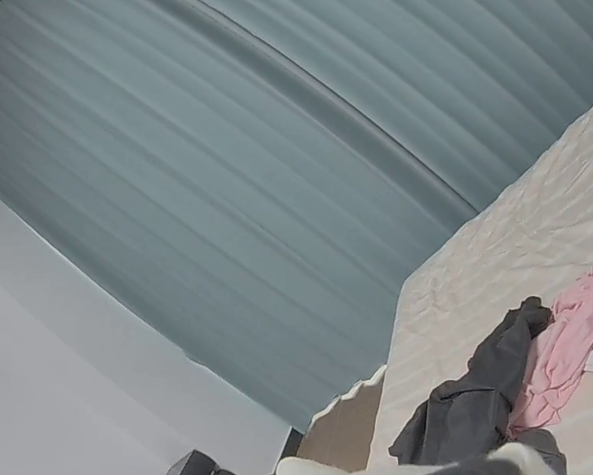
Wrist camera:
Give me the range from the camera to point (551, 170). approximately 95.8 centimeters
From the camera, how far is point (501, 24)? approximately 119.7 centimeters
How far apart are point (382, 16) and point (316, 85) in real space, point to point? approximately 34.2 centimeters
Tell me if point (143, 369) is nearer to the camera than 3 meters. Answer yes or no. yes
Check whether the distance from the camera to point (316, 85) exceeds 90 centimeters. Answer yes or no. yes
